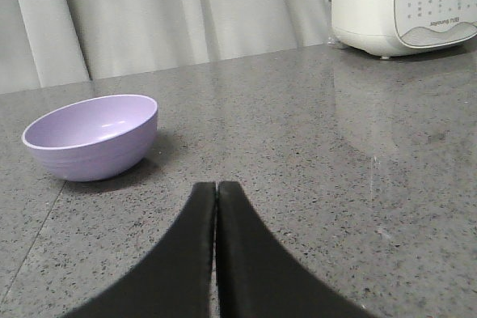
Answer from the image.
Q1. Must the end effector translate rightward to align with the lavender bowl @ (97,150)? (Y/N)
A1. N

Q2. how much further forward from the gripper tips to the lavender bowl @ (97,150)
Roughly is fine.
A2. Roughly 9 in

